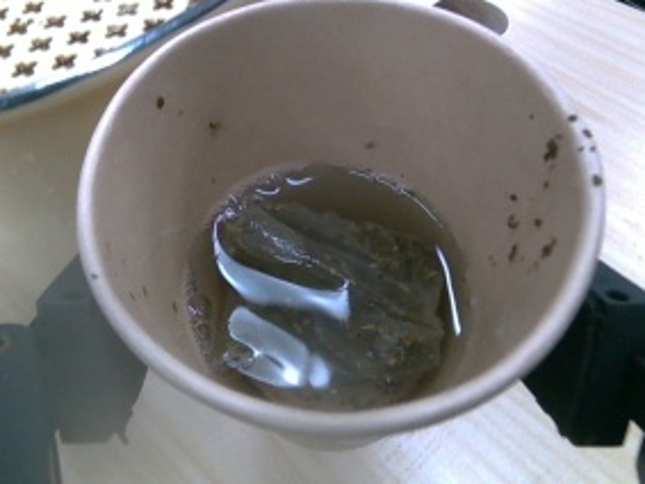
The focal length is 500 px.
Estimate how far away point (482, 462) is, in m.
0.170
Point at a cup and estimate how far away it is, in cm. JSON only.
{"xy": [347, 81], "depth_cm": 9.8}
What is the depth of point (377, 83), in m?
0.097
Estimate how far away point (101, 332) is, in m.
0.073
